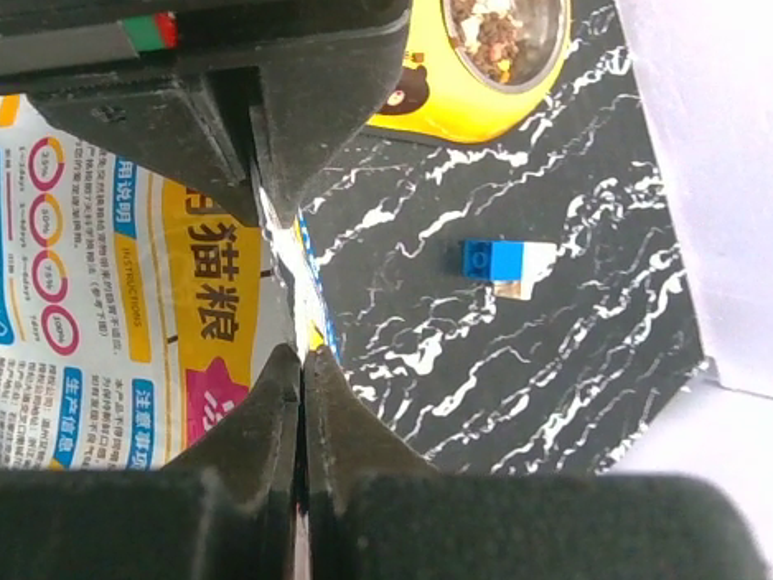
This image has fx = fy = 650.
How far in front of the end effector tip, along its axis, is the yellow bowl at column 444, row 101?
Approximately 32.2cm
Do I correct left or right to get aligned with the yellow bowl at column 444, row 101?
Right
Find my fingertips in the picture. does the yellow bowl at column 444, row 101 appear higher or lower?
Higher
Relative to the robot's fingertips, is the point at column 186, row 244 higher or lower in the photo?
Higher
